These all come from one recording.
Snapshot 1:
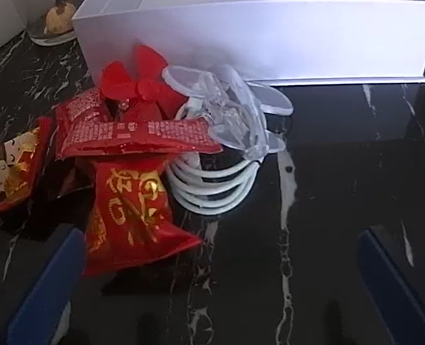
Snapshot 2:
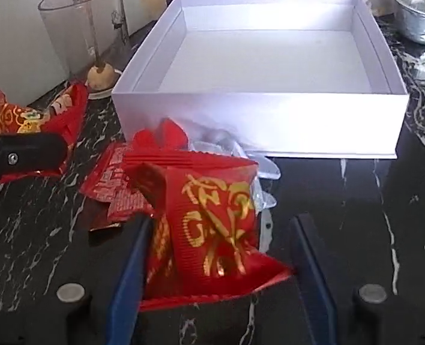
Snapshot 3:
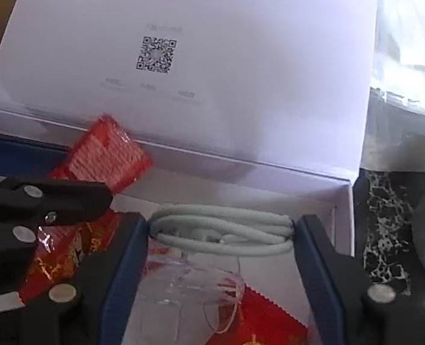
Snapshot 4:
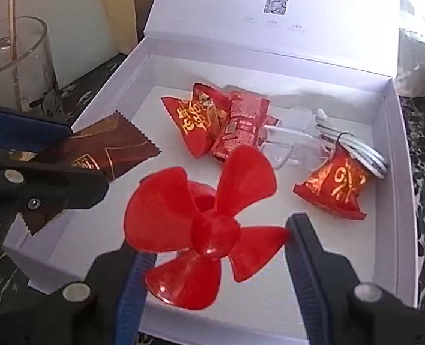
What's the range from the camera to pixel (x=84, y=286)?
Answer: Around 82 mm.
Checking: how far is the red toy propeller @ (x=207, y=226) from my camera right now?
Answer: Around 102 mm.
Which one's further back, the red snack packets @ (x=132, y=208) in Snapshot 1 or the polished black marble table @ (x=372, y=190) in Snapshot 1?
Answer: The polished black marble table.
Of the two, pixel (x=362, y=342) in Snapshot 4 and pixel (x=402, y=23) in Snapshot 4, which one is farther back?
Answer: Pixel (x=402, y=23) in Snapshot 4.
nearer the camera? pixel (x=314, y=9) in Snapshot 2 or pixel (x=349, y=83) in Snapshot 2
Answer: Pixel (x=349, y=83) in Snapshot 2.
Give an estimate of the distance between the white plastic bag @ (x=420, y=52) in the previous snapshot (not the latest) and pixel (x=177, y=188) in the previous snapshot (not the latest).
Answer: Around 156 mm.
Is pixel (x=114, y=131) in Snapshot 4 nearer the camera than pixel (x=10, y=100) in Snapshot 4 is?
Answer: Yes.
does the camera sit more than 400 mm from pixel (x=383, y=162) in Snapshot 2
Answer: No.
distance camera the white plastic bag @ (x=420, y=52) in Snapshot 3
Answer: Around 172 mm.
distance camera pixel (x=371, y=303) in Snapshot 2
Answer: Around 72 mm.
